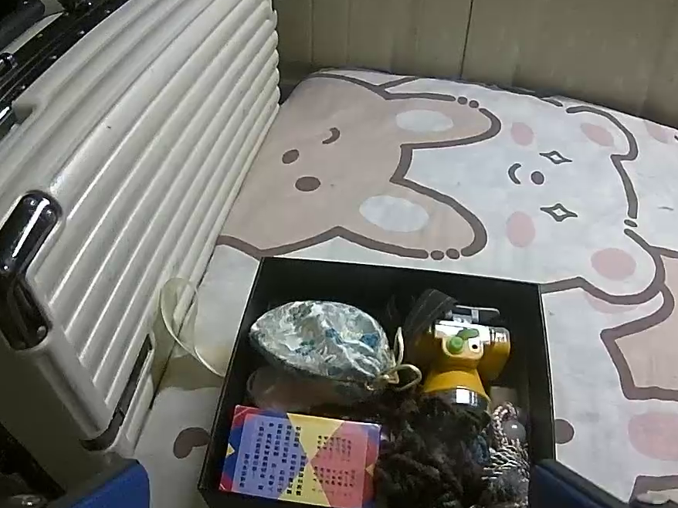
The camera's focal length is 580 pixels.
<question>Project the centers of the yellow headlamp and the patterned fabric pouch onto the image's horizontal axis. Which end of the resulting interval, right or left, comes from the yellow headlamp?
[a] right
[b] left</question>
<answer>a</answer>
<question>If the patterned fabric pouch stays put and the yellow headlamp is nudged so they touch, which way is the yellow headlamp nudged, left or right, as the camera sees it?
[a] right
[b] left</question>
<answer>b</answer>
